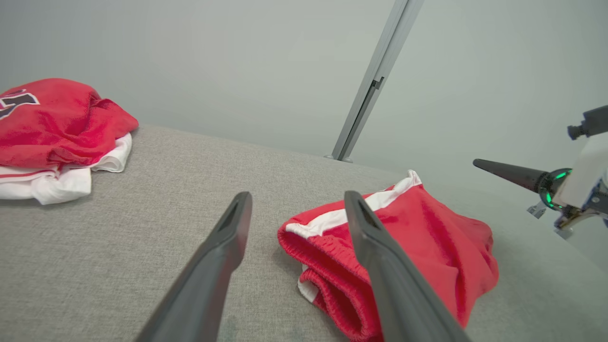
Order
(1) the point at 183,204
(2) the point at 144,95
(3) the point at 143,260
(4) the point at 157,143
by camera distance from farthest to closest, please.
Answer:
(2) the point at 144,95
(4) the point at 157,143
(1) the point at 183,204
(3) the point at 143,260

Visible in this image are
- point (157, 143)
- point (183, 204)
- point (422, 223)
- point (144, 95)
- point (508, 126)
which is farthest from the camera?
point (508, 126)

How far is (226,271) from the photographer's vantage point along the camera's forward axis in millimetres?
72

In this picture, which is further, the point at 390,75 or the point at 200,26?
the point at 390,75

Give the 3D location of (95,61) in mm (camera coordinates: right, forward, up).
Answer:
(-475, 513, 238)

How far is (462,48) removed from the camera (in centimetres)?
62.0

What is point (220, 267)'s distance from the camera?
67 mm

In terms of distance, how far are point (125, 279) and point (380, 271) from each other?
0.178 m

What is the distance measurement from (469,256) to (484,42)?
25.86 inches

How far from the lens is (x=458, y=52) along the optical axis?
2.047ft

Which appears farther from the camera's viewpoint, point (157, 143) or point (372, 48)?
point (372, 48)

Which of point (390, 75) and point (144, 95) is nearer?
point (144, 95)

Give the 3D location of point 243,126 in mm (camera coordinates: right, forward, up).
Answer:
(-168, 656, 108)

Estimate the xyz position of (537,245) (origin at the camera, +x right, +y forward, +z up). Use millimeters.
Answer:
(422, 403, -144)

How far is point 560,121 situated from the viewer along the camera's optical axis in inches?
30.44

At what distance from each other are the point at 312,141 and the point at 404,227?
1.566 ft

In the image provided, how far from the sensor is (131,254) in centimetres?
17.4

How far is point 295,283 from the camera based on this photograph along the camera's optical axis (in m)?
0.193

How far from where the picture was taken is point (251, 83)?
594 millimetres

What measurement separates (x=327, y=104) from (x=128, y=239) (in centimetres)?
56.3

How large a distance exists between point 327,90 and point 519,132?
702 mm

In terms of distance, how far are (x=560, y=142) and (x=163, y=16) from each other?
1.316m

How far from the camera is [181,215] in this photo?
0.217 m
